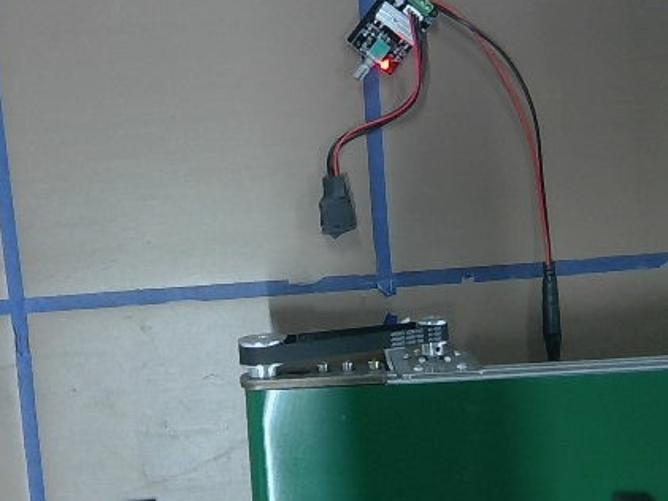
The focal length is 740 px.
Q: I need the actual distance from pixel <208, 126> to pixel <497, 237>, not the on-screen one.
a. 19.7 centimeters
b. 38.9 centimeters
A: a.
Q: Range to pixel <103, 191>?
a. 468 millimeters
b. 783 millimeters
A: a.
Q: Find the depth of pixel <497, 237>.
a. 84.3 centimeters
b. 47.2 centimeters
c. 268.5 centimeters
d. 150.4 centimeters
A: b.
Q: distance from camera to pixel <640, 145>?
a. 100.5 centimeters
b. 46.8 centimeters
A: b.
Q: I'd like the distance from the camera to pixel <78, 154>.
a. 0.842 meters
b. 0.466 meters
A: b.
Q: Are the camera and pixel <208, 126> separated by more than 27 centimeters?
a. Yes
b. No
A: a.
